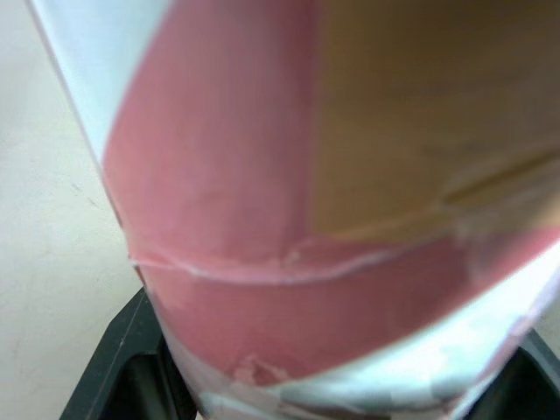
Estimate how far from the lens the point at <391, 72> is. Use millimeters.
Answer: 40 millimeters.
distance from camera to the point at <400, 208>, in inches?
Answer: It's 1.8 inches away.
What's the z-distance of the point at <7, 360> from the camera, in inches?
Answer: 4.2 inches or so.
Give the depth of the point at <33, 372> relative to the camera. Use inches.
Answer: It's 4.2 inches away.
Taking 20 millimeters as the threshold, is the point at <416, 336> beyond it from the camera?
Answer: Yes
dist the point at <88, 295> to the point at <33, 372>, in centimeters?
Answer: Around 2.7 centimeters, point to point.
